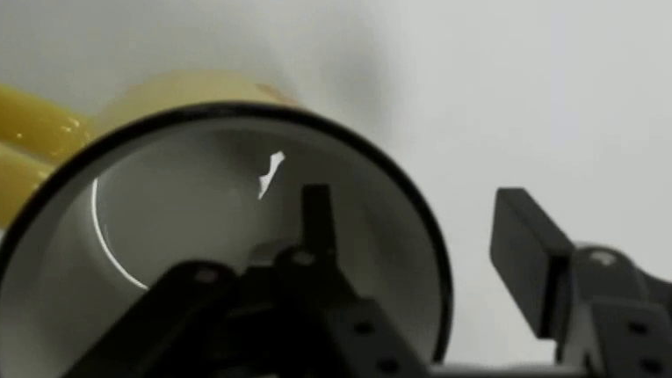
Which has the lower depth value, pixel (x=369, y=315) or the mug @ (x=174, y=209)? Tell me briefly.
Comparing pixel (x=369, y=315) and the mug @ (x=174, y=209), the smaller distance from the camera belongs to pixel (x=369, y=315).
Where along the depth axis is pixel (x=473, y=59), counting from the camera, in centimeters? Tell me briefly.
From the viewpoint of this photo, pixel (x=473, y=59) is 21.3cm away.
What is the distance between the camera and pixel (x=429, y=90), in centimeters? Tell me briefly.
The range from the camera to pixel (x=429, y=90) is 21.2cm.
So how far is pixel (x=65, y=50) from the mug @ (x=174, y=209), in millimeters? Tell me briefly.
A straight line from pixel (x=65, y=50) to the mug @ (x=174, y=209) would be 56mm long.
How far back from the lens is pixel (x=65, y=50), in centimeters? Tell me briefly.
Pixel (x=65, y=50) sits 17.8cm from the camera.
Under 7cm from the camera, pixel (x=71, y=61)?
no
